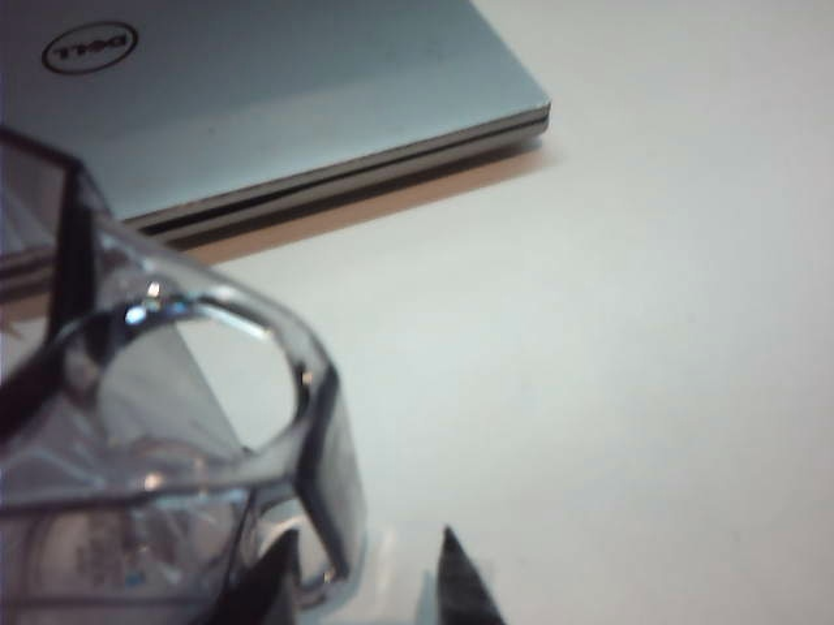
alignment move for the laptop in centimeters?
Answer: Just 7.3 centimetres to the left and 3.8 centimetres up.
